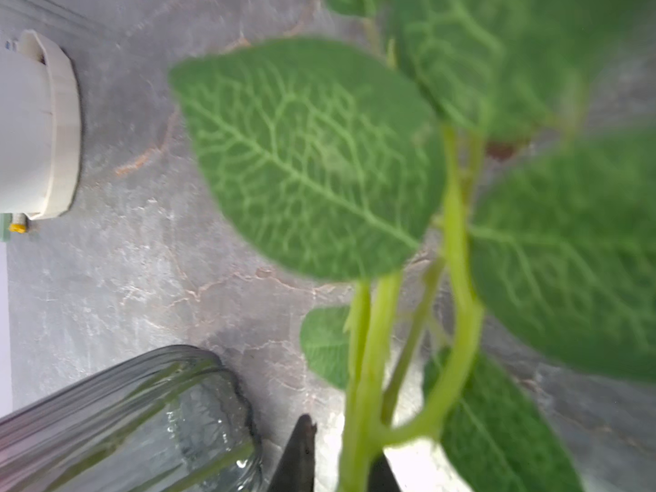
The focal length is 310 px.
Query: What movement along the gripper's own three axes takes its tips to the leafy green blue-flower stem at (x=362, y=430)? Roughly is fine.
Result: Roughly 8 mm to the right, 20 mm up and 12 mm back.
